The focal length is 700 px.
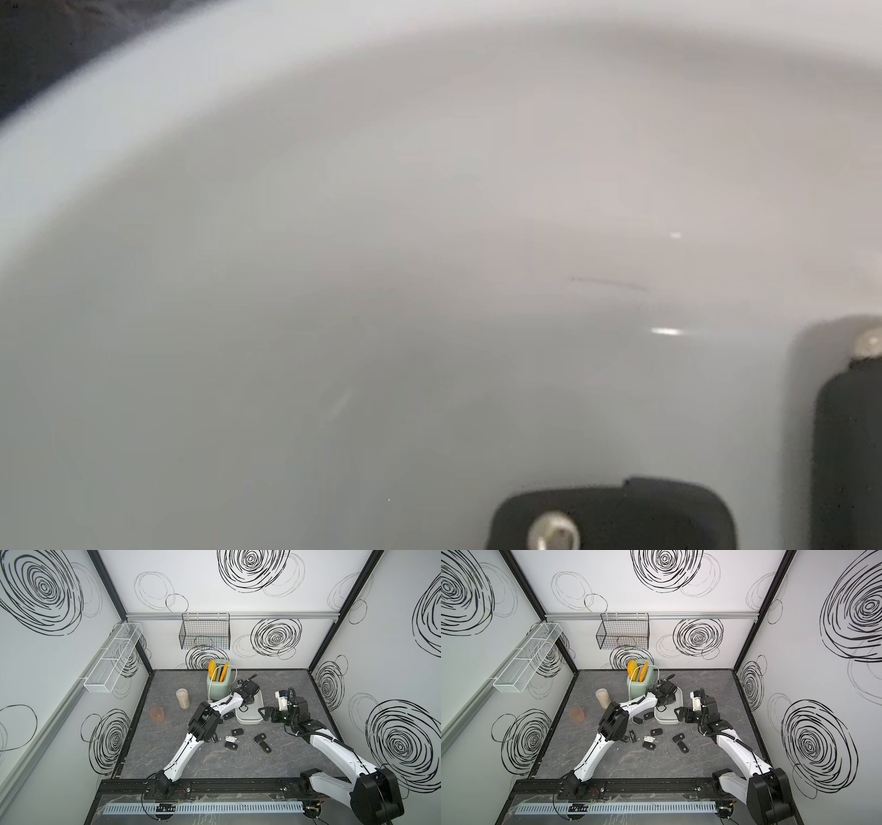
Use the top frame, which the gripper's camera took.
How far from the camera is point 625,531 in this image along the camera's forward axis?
8.2 cm

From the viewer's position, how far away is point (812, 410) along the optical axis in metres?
0.102

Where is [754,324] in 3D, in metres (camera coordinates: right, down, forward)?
(0.050, 0.007, 0.104)

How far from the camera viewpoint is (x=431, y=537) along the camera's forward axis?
10.3 cm

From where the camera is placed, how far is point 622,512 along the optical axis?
0.272 feet

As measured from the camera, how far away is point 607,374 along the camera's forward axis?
0.343 ft

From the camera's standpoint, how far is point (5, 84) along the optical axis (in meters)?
0.118

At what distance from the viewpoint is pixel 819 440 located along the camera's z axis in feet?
0.308

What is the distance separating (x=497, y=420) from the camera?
10.5 centimetres

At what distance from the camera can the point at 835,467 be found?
0.089m
